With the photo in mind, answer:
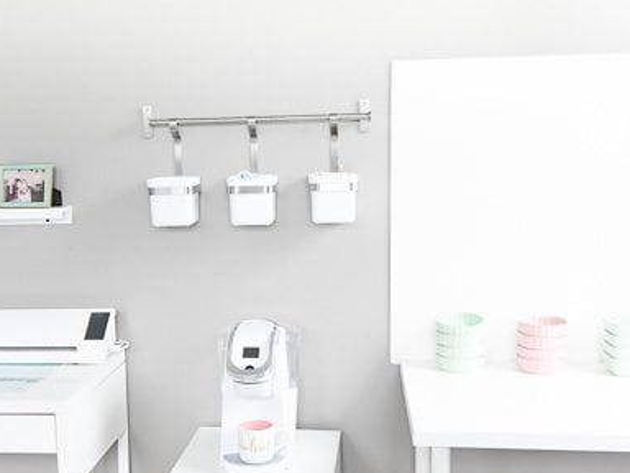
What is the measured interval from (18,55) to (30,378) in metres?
0.91

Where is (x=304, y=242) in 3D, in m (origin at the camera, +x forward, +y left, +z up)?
(2.24, 0.03, -0.02)

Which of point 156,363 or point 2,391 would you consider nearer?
point 2,391

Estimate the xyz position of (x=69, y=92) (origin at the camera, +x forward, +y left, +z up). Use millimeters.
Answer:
(2245, 690, 402)

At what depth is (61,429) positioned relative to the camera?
180 cm

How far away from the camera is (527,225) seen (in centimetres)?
221

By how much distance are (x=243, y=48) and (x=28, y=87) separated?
0.62m

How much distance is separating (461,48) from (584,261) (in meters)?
0.65

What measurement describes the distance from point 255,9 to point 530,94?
76cm

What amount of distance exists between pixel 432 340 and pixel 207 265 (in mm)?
657

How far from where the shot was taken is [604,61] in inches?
84.9

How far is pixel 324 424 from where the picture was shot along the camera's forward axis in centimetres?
229

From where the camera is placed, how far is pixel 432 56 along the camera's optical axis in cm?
219

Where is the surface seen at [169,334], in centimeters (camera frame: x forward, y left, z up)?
(229, 42, -28)

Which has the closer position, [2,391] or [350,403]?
[2,391]

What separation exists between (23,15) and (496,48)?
1.29 metres

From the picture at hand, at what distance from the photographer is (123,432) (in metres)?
2.27

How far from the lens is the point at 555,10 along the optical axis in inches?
85.3

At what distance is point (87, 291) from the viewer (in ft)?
7.49

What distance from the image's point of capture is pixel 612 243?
2202 mm
